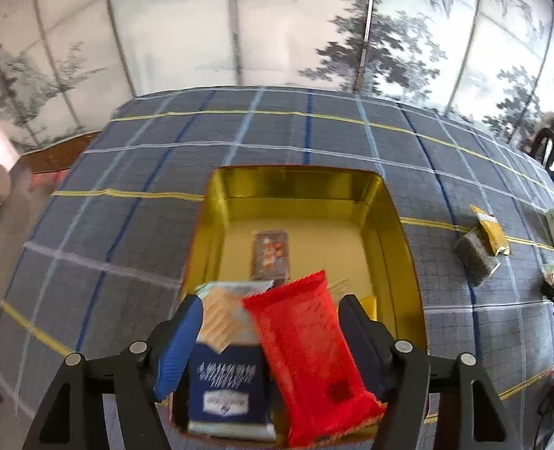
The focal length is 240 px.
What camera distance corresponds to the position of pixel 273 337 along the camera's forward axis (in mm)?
141

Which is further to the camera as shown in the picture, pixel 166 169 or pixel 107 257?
pixel 166 169

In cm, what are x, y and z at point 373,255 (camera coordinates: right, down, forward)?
(9.9, 3.1, 23.5)

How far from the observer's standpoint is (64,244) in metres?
0.24

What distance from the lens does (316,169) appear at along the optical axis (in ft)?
0.78

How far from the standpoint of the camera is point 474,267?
0.21 meters

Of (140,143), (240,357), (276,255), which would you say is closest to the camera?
(240,357)

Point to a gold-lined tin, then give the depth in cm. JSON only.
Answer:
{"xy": [386, 220], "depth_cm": 22.4}

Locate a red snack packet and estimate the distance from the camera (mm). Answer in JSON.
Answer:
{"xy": [307, 346], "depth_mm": 135}

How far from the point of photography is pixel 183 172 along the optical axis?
1.006 feet

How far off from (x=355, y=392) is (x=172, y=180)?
0.999 feet

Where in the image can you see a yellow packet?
(491, 233)

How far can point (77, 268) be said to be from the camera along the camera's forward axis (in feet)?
0.71

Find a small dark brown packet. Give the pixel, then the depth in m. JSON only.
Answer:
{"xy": [271, 253], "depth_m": 0.207}

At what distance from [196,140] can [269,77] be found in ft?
2.34

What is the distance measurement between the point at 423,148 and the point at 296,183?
0.27 metres

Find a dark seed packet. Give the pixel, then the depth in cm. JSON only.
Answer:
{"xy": [475, 257], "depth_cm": 20.7}

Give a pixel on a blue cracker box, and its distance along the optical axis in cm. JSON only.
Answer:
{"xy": [228, 385], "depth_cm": 13.1}

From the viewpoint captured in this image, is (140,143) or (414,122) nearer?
(140,143)

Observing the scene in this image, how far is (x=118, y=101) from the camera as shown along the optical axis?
88.9cm

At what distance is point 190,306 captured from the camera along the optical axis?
0.10 m

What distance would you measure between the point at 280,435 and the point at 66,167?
6.402 feet

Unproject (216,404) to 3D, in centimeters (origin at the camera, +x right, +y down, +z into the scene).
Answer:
(-3.8, 11.6, 12.2)
